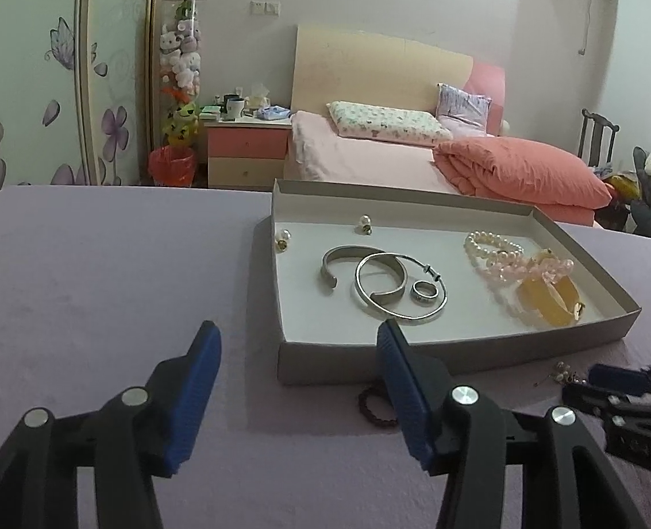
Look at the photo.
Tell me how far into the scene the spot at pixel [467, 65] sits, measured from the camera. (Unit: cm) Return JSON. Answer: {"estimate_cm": 196.1}
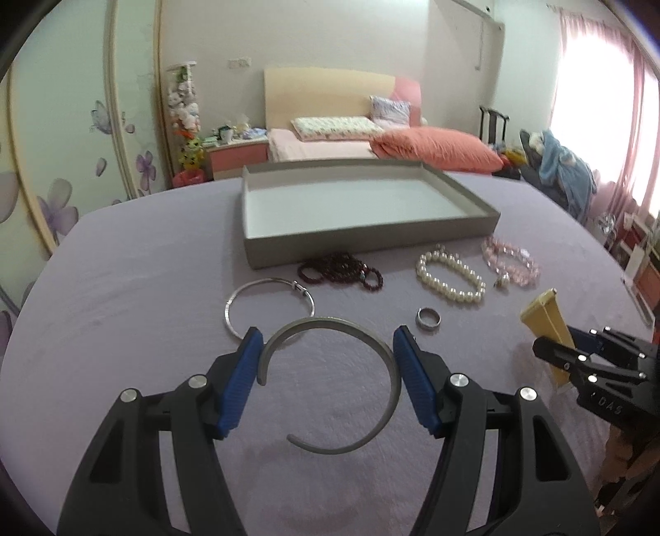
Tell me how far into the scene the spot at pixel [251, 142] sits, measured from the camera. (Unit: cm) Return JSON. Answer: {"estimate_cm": 165.2}
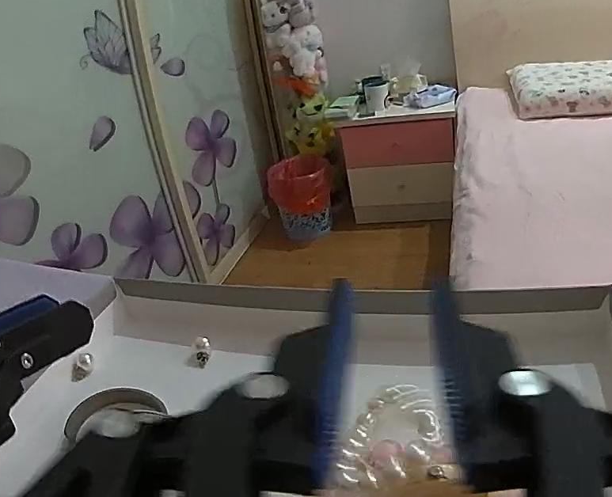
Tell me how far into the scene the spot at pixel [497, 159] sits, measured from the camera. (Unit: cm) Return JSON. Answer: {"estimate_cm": 124.8}
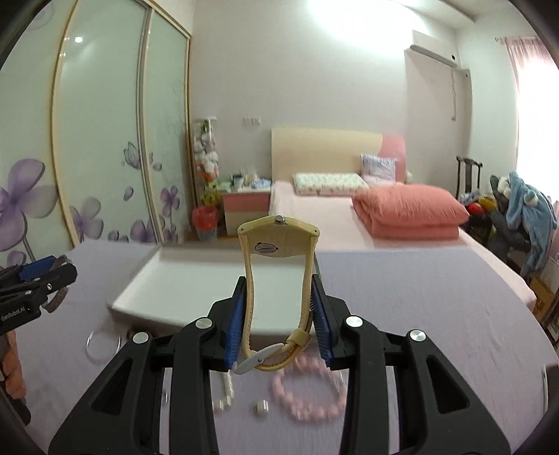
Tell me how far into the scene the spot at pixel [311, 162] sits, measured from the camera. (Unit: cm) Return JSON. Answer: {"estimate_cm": 211.8}
